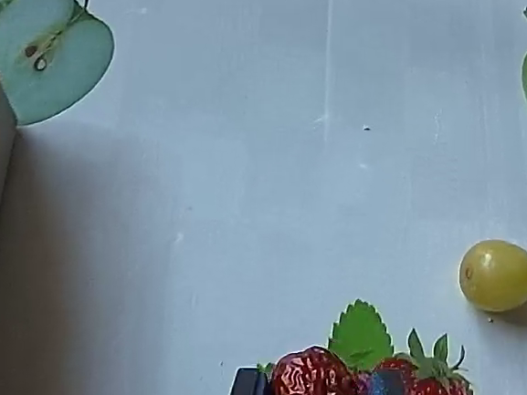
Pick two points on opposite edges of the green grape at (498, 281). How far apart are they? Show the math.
Physical size ~ 2.3 cm
Endpoints: (498, 240), (498, 311)
Size in pixels = 311 - 240 = 71 px
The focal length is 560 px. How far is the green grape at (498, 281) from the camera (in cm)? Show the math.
Distance = focal length * physical size / size in pixels = 560 * 2.3 / 71 = 18.1 cm
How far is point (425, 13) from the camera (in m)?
0.213
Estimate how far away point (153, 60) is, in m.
0.190
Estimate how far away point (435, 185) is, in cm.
19.5
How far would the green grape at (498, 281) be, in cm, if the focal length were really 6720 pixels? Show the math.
Distance = focal length * physical size / size in pixels = 6720 * 2.3 / 71 = 217.7 cm
